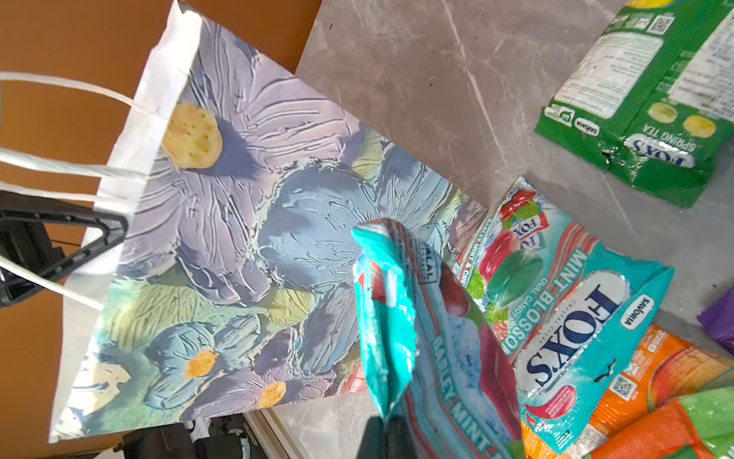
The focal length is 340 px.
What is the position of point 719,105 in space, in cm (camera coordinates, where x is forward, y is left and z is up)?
(20.7, -22.8, 7.4)

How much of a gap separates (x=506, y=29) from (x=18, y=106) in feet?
2.10

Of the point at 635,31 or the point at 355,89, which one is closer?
the point at 635,31

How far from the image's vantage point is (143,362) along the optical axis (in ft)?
0.60

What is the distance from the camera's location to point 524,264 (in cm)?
26.3

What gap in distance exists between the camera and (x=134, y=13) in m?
0.54

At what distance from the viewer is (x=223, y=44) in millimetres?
160

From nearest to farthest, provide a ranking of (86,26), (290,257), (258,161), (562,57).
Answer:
1. (258,161)
2. (290,257)
3. (562,57)
4. (86,26)

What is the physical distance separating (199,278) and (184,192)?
0.04 m

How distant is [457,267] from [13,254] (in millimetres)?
337

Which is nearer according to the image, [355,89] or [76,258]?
[76,258]

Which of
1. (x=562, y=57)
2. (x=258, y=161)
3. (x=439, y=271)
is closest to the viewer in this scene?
(x=439, y=271)

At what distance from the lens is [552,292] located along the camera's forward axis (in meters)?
0.24

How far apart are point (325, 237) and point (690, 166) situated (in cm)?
25.3

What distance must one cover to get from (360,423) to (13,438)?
686 millimetres

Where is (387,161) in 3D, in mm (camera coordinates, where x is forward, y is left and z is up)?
(242, -15, 45)

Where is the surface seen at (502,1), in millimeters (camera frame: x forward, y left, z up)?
(384, -155, 241)

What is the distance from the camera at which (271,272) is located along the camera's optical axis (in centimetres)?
21.0

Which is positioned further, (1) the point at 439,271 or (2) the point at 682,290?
(2) the point at 682,290

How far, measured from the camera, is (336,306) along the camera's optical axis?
25.9 centimetres

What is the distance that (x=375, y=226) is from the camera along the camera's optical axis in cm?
10.6

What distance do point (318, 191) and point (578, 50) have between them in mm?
283

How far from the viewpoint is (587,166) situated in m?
0.28
